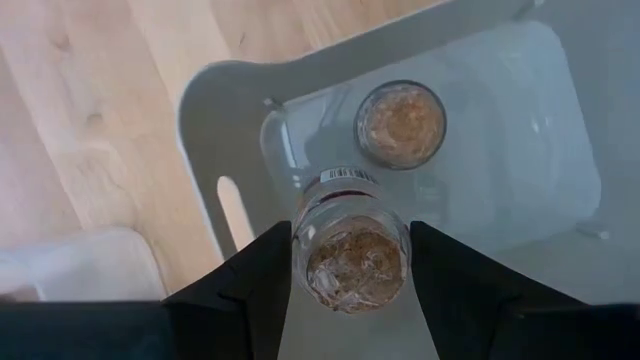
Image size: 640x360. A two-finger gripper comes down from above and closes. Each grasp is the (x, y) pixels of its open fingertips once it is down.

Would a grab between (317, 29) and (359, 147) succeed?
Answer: No

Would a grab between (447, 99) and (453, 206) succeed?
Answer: No

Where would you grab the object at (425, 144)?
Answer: [[366, 77], [423, 183]]

